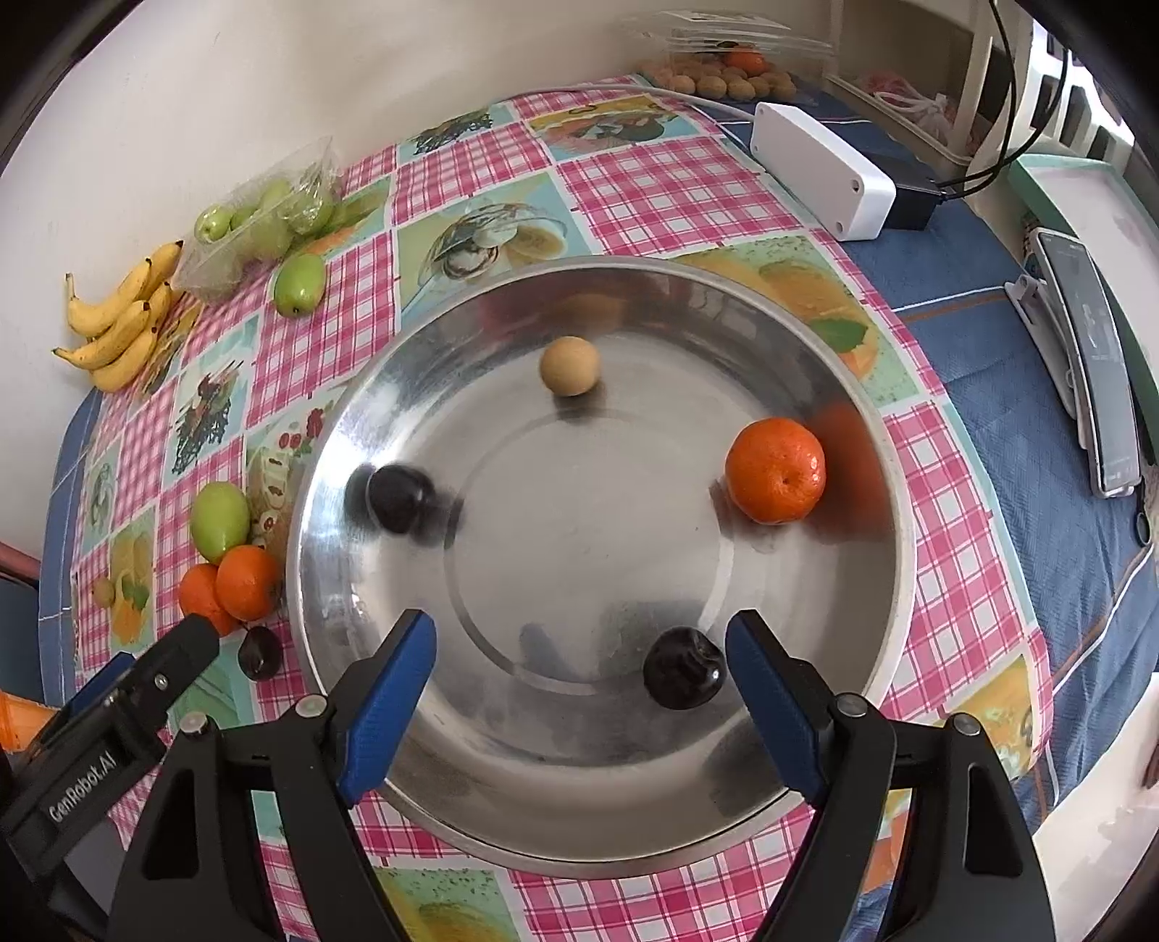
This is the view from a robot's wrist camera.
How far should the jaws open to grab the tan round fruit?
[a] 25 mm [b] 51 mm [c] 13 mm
a
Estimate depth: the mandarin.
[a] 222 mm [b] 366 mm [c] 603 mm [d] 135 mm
d
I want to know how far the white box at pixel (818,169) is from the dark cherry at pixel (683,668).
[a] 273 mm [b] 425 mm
a
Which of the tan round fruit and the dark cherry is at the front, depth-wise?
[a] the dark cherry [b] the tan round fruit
a
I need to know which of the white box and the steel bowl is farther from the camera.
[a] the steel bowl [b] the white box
b
